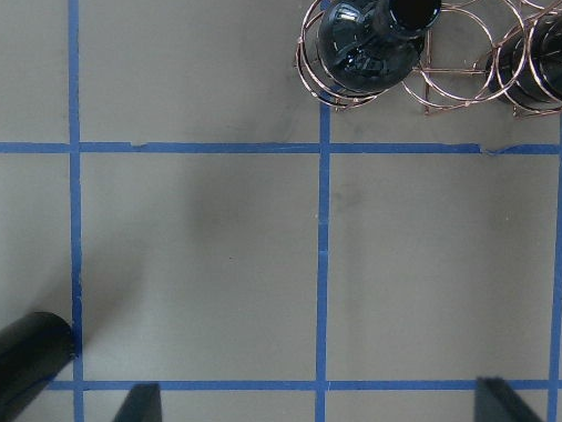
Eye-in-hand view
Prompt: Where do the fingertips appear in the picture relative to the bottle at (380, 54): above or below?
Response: below

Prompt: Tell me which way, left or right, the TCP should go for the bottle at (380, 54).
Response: right

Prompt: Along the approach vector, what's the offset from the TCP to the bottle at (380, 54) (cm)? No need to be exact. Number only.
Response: 17

